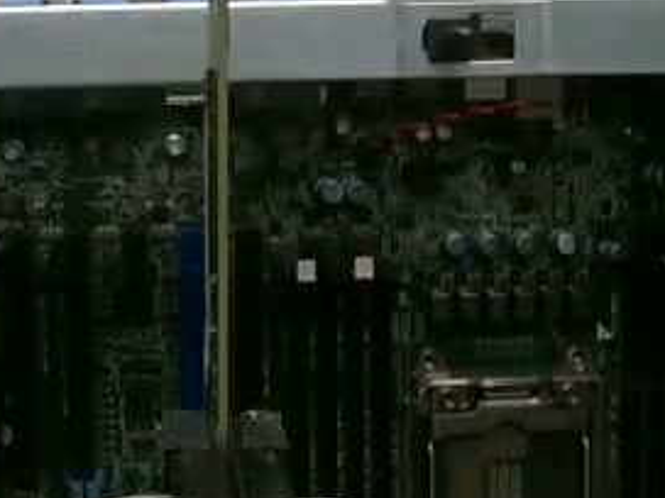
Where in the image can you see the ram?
[216,213]

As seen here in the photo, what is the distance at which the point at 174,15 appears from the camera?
19.3 centimetres

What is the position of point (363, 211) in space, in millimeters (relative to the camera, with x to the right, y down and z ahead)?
(10, -15, 366)

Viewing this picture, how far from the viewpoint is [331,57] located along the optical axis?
0.203 meters

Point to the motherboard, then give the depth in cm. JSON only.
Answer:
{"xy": [67, 286], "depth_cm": 34.7}

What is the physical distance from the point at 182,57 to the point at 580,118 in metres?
0.221

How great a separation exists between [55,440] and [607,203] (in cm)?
22.5

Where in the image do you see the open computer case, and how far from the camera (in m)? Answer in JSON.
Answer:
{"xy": [116, 47], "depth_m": 0.192}

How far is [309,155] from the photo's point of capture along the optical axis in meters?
0.359

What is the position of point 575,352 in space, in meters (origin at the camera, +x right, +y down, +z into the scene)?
(0.090, 0.038, 0.391)

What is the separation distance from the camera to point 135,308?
0.353 meters

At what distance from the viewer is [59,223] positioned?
344 mm

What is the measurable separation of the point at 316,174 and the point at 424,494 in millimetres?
128

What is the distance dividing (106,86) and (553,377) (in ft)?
0.802

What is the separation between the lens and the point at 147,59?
0.194 metres

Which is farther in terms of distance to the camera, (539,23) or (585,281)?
(585,281)

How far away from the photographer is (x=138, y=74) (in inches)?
7.66

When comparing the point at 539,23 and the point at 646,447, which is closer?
the point at 539,23

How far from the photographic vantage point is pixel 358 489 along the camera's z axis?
1.240ft
